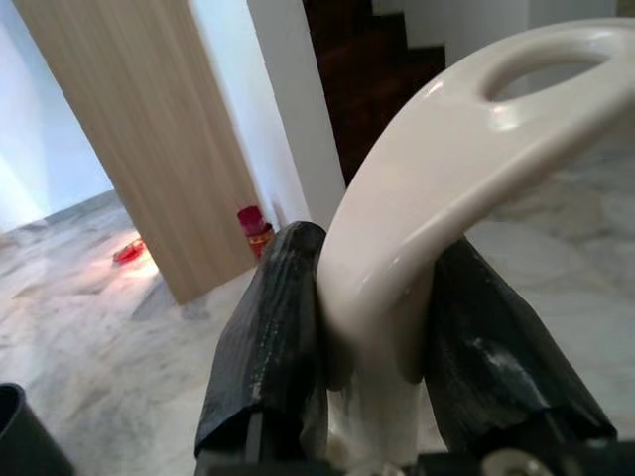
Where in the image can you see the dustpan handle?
[437, 189]

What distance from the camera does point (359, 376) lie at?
0.070m

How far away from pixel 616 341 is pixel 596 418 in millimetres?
1084

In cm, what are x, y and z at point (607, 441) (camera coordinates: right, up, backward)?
(5.7, -4.1, -8.0)

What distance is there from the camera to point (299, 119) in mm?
1056

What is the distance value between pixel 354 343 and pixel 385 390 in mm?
15

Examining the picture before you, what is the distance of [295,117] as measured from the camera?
3.446 feet

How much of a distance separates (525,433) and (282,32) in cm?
104.0

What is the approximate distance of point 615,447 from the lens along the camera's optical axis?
84mm

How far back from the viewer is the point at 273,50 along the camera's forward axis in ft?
3.193

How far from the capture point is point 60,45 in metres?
1.099

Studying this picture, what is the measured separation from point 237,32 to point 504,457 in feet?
3.703

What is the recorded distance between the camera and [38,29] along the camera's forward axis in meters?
1.067

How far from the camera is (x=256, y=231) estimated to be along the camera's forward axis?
54.02 inches

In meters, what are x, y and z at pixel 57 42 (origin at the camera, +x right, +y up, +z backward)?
(-0.710, 0.523, -1.094)
